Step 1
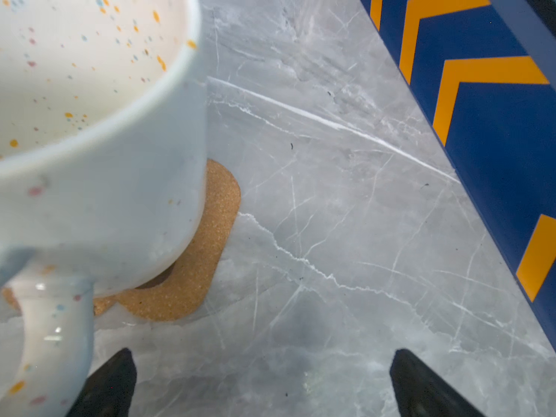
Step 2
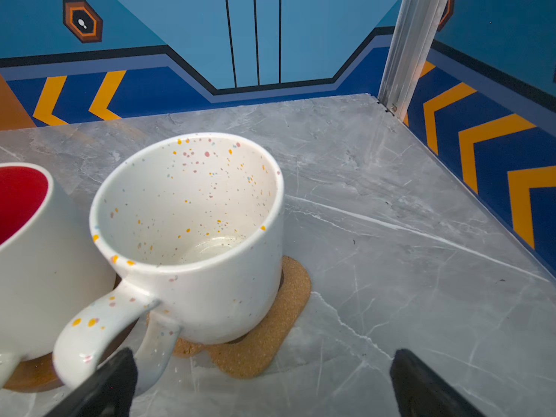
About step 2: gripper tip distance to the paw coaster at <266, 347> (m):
0.076
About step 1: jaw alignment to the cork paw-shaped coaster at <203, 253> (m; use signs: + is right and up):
-0.034, 0.007
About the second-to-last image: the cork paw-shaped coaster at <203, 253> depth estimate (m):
0.141
